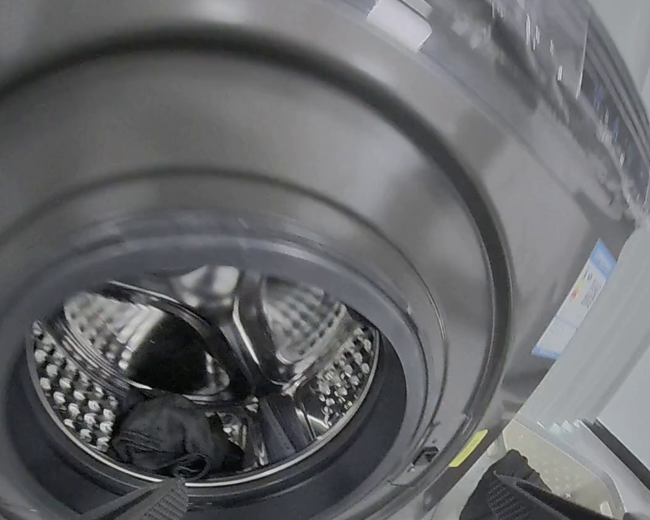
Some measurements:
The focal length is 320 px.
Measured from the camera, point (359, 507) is 11 in away.
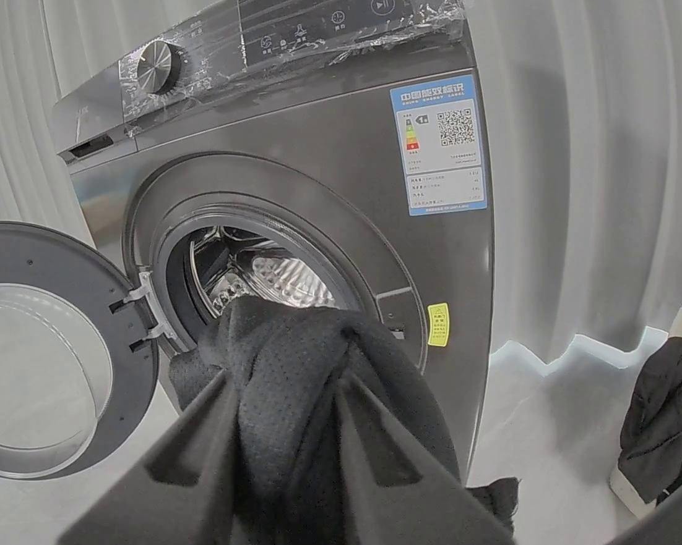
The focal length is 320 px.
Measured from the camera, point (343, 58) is 9 in away.
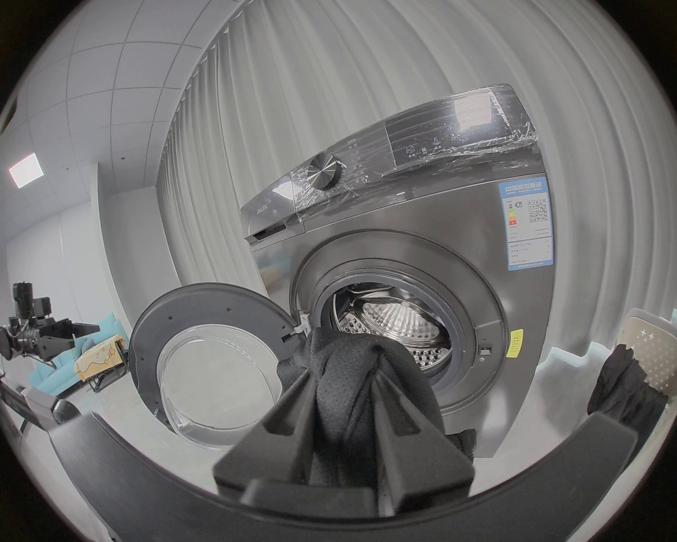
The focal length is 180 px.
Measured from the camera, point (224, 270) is 58 in away.
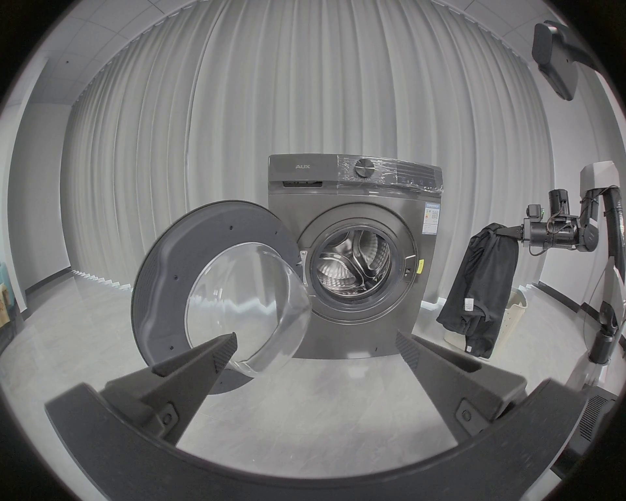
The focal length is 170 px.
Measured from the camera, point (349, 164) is 19 in away.
